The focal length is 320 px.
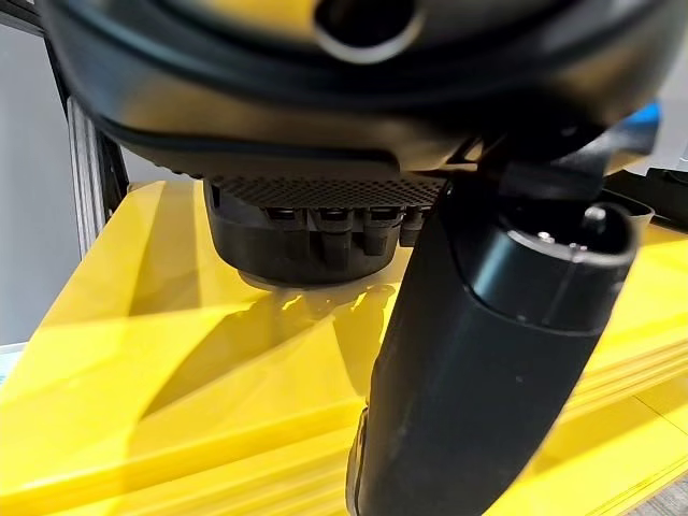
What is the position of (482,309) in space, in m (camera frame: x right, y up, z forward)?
(0.019, -0.006, 0.049)

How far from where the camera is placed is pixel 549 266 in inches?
1.78

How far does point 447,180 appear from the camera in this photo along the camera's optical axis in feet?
0.21

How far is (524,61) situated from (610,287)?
0.109ft

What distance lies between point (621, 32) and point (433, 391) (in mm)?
57

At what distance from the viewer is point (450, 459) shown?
6.2 centimetres

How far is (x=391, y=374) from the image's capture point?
0.220 feet

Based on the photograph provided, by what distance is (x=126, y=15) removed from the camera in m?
0.04

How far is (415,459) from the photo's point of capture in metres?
0.06

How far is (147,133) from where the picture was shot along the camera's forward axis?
0.06 metres

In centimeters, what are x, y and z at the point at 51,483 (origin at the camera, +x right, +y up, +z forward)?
(-10.0, -6.8, 10.2)

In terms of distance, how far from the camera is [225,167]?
0.206 ft

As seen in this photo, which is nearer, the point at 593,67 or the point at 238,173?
the point at 593,67

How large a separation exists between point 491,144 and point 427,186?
1.9cm

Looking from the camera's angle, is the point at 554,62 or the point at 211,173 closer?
the point at 554,62

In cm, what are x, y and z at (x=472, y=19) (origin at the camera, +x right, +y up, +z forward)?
(1.4, 3.2, 4.0)

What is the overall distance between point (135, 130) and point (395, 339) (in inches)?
2.37

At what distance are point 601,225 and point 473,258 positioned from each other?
0.02 m

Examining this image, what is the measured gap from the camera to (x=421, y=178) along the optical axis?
2.62 inches

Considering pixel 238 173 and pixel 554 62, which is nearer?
pixel 554 62
